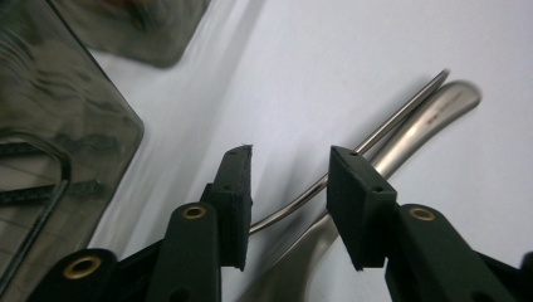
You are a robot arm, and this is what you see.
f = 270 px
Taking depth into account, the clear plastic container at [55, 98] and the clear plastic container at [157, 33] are 61 millimetres apart.
